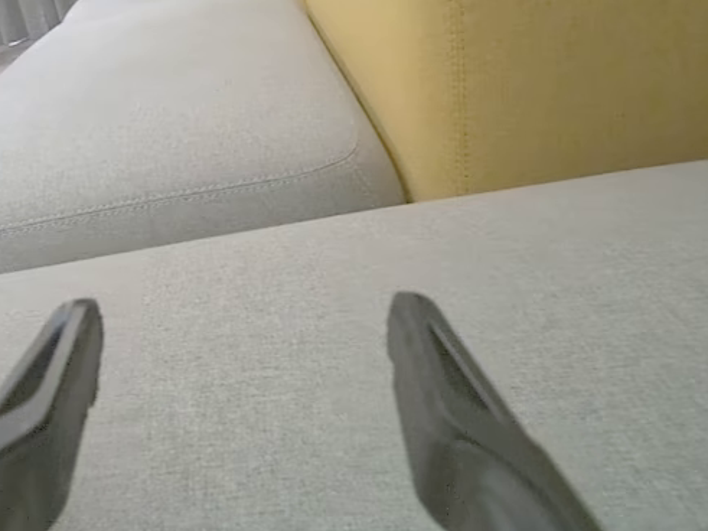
Depth check: is point (320, 289) in front of point (58, 198) from the camera's point of view?
Yes.
Depth check: is point (682, 468) in front of point (366, 394) from the camera's point of view?
Yes.
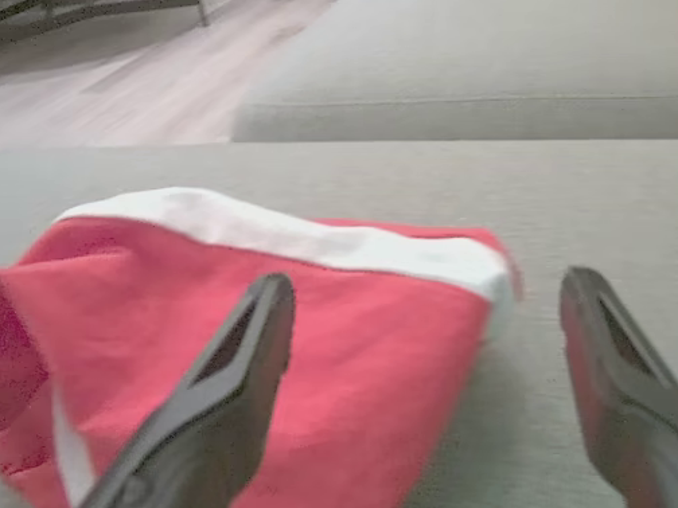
Depth check: is point (622, 347) in front of point (401, 180) from the camera's point of view?
Yes.
Depth check: is point (180, 266) in front of point (137, 188) from the camera's point of view?
Yes.
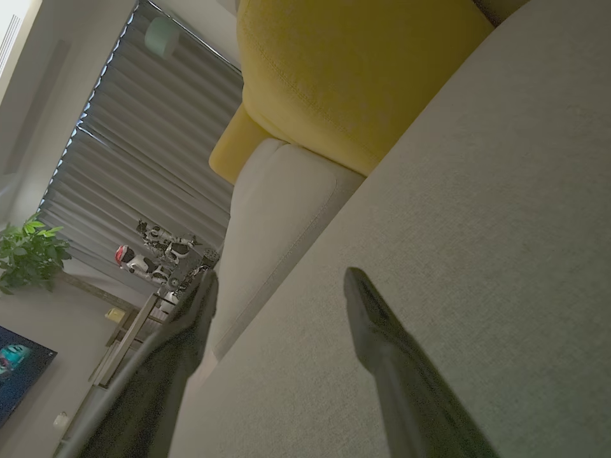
Depth check: is point (17, 355) in front of point (105, 353) from the camera's point of view?
Yes.
Depth check: is point (21, 383) in front of point (76, 83) from the camera's point of view?
Yes.
